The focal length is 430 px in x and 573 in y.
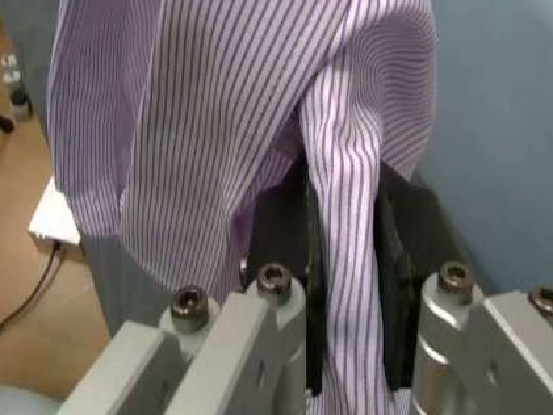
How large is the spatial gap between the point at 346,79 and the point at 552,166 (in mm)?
638

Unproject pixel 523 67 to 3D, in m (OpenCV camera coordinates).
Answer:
(0.377, -0.160, 0.629)

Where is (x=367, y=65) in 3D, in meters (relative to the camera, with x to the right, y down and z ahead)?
(0.028, -0.033, 0.131)

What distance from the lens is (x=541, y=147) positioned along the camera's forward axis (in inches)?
24.93

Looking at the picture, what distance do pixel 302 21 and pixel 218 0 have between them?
0.025 m

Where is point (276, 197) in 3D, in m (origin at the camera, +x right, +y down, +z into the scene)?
(0.000, -0.002, 0.122)

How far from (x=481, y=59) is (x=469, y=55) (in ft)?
0.077

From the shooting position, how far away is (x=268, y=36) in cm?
12.8

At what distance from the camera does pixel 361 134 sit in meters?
0.125

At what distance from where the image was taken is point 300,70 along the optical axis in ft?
0.419

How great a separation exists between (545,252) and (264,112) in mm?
696

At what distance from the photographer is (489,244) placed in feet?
2.506

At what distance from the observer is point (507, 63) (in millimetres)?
651

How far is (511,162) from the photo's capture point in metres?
0.685

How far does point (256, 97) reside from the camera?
133mm

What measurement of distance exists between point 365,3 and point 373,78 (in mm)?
20

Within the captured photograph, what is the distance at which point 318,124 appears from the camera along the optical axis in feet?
0.413
